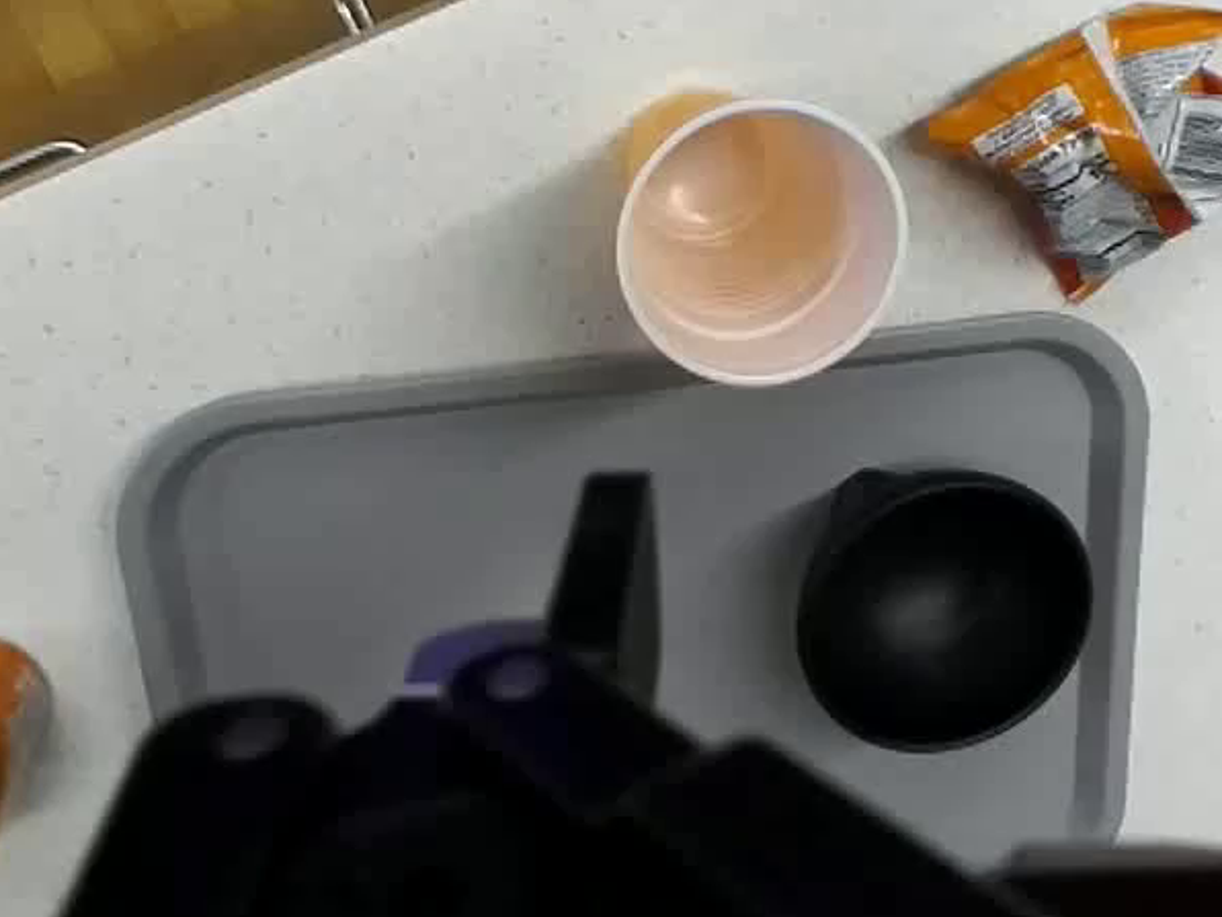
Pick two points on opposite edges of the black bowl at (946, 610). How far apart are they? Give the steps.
Physical size ≈ 12.3 cm
Edges: (798, 600), (1086, 624)
Apparent size = √((1086 - 798)² + (624 - 600)²) = 289 px
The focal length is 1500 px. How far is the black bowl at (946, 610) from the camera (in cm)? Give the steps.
Depth = focal length × physical size / apparent size = 1500 × 12.3 / 289 = 63.8 cm
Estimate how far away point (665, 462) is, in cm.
60.9
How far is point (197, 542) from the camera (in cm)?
57.8
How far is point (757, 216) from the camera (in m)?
0.580
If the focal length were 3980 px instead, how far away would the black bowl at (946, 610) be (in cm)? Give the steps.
Depth = focal length × physical size / apparent size = 3980 × 12.3 / 289 = 169.4 cm
